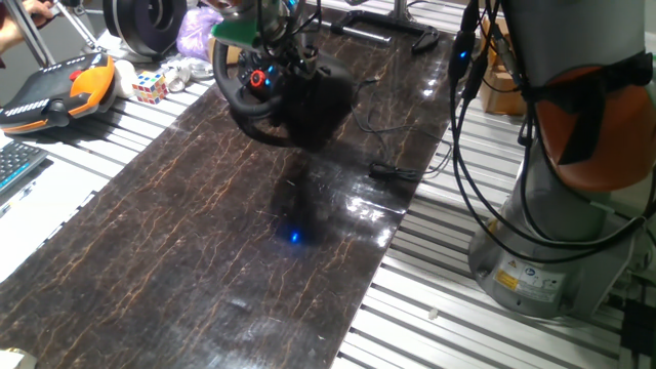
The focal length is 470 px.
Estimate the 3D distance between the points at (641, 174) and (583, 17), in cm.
16.6
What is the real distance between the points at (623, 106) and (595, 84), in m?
0.03
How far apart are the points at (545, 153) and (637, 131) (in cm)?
8.6
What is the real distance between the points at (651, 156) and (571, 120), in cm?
8.2
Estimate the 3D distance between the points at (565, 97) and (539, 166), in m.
0.10
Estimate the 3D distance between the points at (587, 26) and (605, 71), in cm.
4.6
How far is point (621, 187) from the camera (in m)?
0.48
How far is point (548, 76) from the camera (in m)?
0.47
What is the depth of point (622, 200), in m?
0.49
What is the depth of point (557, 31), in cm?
45.2
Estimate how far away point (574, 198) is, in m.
0.52
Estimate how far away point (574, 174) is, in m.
0.49
